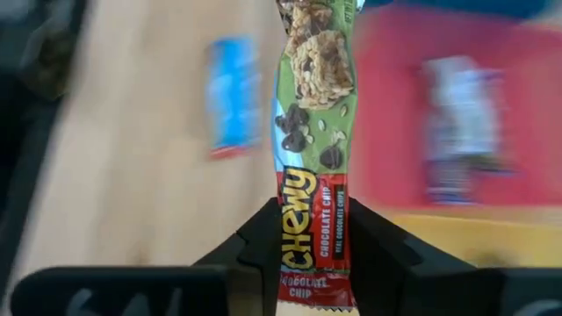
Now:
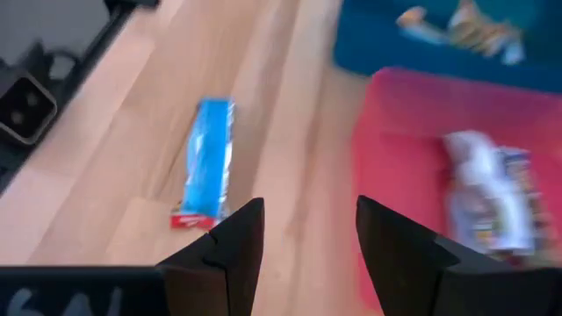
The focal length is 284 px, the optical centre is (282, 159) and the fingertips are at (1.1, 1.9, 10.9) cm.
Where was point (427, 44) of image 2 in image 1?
out of view
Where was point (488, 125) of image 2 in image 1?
[469, 48]
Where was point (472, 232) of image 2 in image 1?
[438, 142]
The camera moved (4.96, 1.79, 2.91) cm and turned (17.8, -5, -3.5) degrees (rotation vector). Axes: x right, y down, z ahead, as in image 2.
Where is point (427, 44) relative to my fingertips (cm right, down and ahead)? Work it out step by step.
In image 1: out of view, so can't triangulate
Depth by eye ≈ 25.8 cm
Right of the camera ≈ 13.2 cm
Down from the camera ≈ -10.6 cm
Offset = (right, down, depth) - fingertips = (13.2, -10.6, 25.8) - (1.1, 1.9, 10.9) = (12.1, -12.5, 14.9) cm
Between the fingers? no
